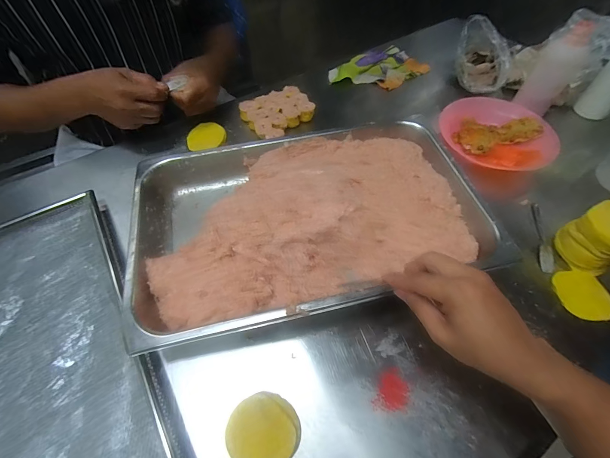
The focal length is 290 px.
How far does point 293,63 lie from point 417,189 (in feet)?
5.562

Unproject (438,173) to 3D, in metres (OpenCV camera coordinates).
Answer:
(0.233, -0.097, 0.509)

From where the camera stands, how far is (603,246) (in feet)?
1.343

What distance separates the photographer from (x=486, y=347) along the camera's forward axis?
9.77 inches

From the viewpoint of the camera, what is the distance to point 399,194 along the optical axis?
1.583 ft

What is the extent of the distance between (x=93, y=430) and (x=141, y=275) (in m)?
0.180

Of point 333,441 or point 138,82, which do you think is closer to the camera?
point 333,441

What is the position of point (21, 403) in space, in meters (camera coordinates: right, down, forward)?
(-0.344, 0.211, 0.356)

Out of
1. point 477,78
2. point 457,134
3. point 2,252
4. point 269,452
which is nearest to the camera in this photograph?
point 269,452

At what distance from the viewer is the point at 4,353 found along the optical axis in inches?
15.18

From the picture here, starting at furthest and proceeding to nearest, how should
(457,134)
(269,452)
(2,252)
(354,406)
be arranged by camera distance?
(457,134) → (2,252) → (354,406) → (269,452)

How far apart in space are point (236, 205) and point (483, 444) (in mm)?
435

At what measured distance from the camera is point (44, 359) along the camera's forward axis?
0.385 metres

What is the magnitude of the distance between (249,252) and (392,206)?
23.7 cm

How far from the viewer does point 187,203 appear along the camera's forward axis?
1.727ft

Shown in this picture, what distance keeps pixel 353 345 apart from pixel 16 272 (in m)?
0.519

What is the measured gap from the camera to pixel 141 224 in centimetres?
43.4

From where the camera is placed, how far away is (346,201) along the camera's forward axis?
43.1cm

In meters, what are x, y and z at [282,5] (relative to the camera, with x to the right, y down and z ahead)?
(-0.120, -1.198, 1.572)

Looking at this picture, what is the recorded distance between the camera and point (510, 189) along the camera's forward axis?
56.7 cm

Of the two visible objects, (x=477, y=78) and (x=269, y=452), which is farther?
(x=477, y=78)

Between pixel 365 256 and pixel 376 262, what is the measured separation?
18 mm
